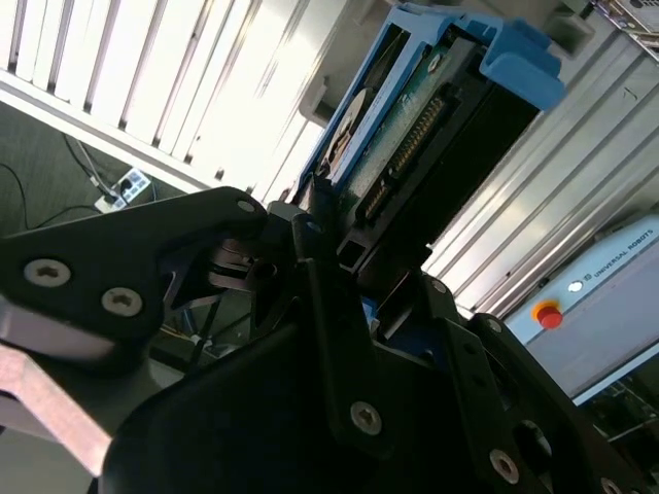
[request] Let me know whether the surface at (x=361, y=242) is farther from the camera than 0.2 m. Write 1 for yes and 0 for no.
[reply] 0
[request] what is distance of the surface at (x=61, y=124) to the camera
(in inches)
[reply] 18.1
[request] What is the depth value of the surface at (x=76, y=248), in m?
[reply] 0.073
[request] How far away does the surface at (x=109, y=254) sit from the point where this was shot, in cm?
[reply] 7.6
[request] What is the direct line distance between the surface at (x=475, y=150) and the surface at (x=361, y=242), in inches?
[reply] 1.6
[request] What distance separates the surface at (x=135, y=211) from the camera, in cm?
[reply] 8.9
